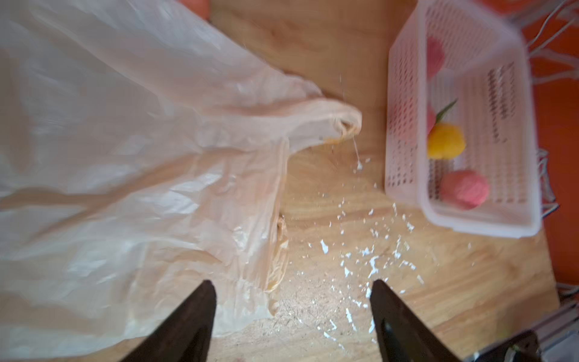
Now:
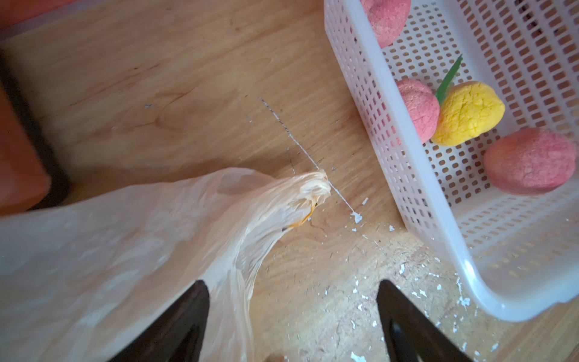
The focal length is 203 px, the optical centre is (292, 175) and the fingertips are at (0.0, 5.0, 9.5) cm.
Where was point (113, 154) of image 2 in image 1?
[238, 29]
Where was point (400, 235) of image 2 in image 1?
[378, 192]
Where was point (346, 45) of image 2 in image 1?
[402, 63]
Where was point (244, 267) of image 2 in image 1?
[290, 143]
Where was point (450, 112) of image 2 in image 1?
[437, 132]
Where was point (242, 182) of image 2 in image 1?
[312, 95]
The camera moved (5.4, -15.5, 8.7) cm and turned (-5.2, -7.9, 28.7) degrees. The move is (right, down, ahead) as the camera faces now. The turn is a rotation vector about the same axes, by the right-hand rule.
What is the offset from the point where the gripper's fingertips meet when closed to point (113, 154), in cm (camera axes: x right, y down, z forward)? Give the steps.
Match in image 1: (238, 29)
Lens distortion: small, but non-square pixels can throw off triangulation
Estimated depth ~ 21.3 cm
Right of the camera ~ -18.9 cm
Down from the camera ~ -2.0 cm
Offset = (right, down, depth) - fingertips = (-18.9, -2.0, 21.3) - (0.0, 5.0, 9.5) = (-18.9, -7.0, 11.8) cm
If I closed now, would that point be between the fingertips? no
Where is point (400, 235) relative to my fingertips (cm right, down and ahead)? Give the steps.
Match in image 1: (378, 192)
Lens distortion: small
Corrected for the turn = (378, 192) rotated by (5.2, 7.9, -28.7) degrees = (405, 121)
Parallax in y = 121 - 235 = -114 px
Pixels from centre = 121 - 175 = -54 px
Depth = (focal length * move down - pixels from centre * move ahead) / parallax = (203 * (-15.5) - (-54) * 8.7) / (-114) = (-3146.5 - (-469.8)) / (-114) = -2676.7 / (-114) = 23.5 cm
Right of the camera ~ 12.4 cm
Down from the camera ~ 6.5 cm
Offset = (right, down, depth) - fingertips = (12.4, 6.5, 23.5) - (0.0, 5.0, 9.5) = (12.4, 1.5, 14.0) cm
If I closed now, would that point be between the fingertips? no
